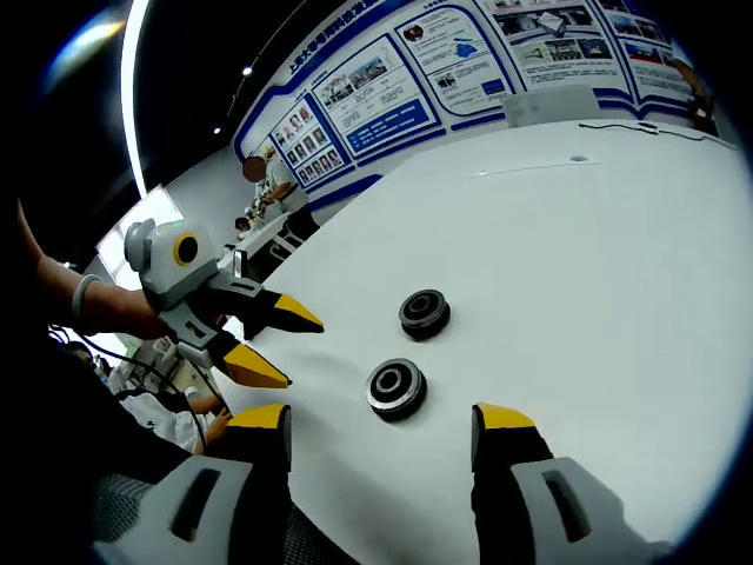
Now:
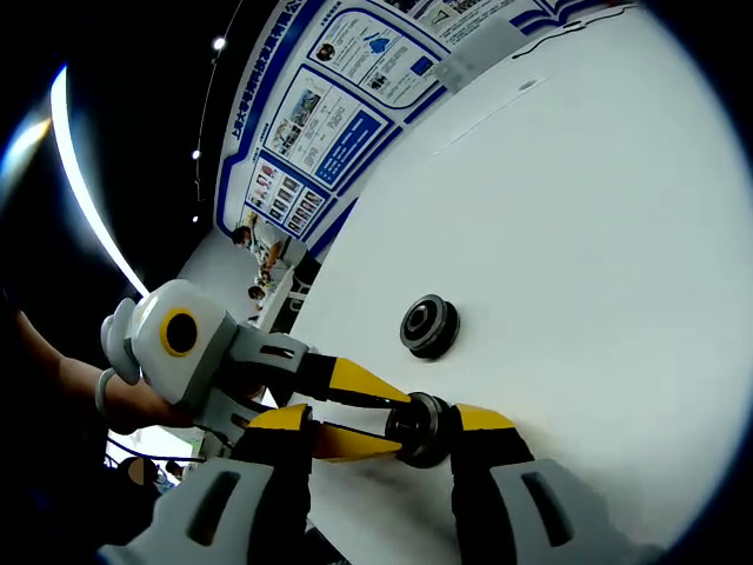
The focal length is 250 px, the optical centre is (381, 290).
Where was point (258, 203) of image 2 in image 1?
[281, 140]
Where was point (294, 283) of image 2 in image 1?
[283, 228]
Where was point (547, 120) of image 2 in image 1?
[582, 197]
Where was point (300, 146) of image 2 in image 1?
[345, 105]
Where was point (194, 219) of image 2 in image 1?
[215, 130]
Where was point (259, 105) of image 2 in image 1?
[327, 51]
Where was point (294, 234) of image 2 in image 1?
[301, 183]
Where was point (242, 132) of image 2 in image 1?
[299, 69]
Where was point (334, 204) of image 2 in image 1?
[350, 171]
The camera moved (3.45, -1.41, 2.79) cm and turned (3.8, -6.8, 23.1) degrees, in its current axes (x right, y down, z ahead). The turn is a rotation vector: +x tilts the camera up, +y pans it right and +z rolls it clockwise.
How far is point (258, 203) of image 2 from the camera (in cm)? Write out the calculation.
In image 1: (281, 140)
Lens distortion: too large to triangulate
Depth ≈ 312.5 cm
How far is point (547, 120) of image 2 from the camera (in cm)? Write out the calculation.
In image 1: (582, 197)
Lens distortion: too large to triangulate
Depth ≈ 18.0 cm
